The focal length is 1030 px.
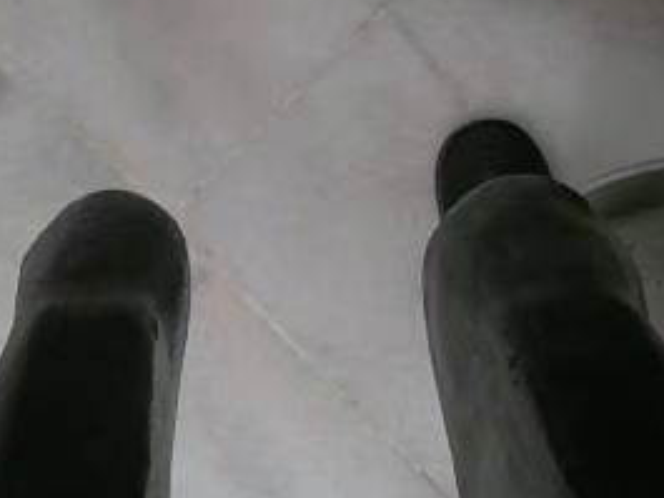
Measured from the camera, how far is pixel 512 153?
547mm

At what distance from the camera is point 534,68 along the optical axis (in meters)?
0.567

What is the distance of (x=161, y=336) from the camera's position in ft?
0.263

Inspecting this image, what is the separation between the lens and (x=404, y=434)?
0.607 m

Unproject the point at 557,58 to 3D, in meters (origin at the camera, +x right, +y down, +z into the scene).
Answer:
(0.122, -0.104, 0.565)

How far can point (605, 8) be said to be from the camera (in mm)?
559

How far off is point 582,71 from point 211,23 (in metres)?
0.206

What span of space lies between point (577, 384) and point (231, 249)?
1.734 feet

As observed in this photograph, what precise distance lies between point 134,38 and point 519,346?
532 millimetres

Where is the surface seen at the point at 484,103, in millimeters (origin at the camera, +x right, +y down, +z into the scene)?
(83, -81, 571)

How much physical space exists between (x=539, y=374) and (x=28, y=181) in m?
0.559

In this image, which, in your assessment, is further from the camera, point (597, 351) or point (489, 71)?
point (489, 71)

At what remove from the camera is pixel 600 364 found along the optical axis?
0.233 ft

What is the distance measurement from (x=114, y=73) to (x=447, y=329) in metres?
0.518

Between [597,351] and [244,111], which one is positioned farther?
[244,111]

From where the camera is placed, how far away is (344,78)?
1.879ft

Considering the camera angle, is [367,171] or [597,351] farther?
[367,171]

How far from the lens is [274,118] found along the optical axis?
579 mm

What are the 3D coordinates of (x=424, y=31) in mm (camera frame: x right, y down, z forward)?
(50, -121, 566)

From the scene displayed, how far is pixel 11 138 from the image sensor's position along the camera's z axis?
23.20 inches

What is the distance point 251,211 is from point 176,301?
1.634ft
